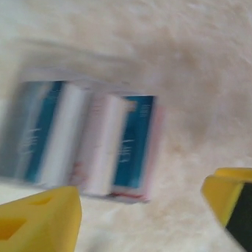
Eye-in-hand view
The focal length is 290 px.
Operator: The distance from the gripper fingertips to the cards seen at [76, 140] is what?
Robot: approximately 16.3 centimeters
